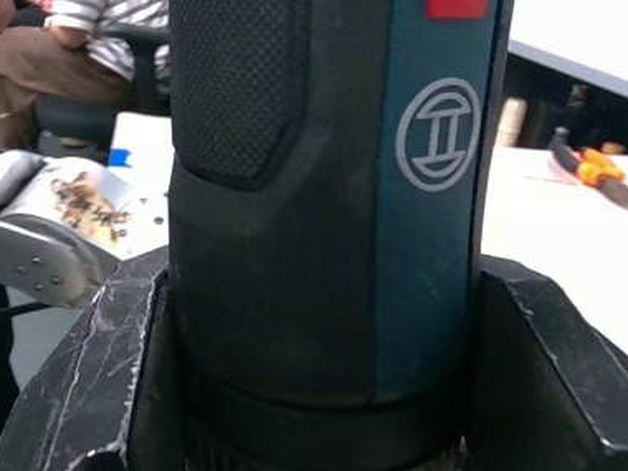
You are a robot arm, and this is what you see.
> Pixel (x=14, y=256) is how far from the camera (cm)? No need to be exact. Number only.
27
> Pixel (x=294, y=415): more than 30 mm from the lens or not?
Yep
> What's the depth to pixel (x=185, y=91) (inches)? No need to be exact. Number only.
3
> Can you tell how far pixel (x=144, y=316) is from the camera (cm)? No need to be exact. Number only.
7
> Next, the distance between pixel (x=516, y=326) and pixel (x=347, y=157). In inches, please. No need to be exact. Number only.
1
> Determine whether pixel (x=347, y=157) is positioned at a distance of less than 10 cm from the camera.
Yep
